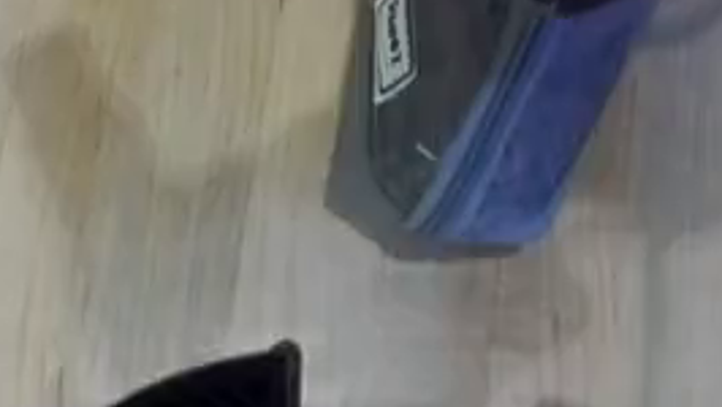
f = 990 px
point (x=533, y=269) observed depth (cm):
36
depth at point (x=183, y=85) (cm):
37
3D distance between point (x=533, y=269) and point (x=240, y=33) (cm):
14
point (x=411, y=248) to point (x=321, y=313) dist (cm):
4
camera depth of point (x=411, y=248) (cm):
36
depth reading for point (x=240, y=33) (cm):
38
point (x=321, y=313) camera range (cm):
35
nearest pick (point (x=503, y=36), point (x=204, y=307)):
point (x=503, y=36)
